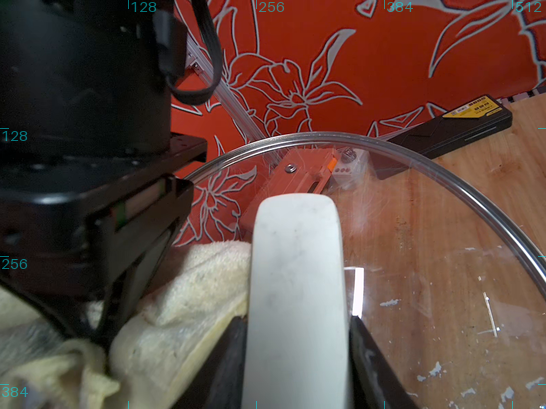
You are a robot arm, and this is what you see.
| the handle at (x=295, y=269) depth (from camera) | 3.5in. |
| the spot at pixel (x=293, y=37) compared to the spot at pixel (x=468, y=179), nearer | The spot at pixel (x=468, y=179). |
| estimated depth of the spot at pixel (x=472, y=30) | 15.9in. |
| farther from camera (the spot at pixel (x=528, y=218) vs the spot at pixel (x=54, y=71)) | The spot at pixel (x=528, y=218). |
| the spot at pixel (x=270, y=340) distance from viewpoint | 3.1in. |
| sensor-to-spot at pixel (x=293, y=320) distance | 3.2in. |
